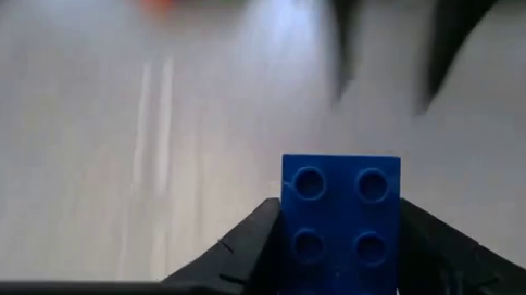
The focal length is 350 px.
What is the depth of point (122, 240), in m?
0.217
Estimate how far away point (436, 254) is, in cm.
7.0
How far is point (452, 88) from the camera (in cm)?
29.2
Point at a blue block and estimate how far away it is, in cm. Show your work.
Position in the image: (340, 190)
Edges: (283, 251), (396, 254)
Size in pixels = √((396 − 283)² + (254 − 251)²) = 113 px
Real size ≈ 2.9 cm
Depth = focal length × real size / size in pixels = 350 × 2.9 / 113 = 9.0 cm
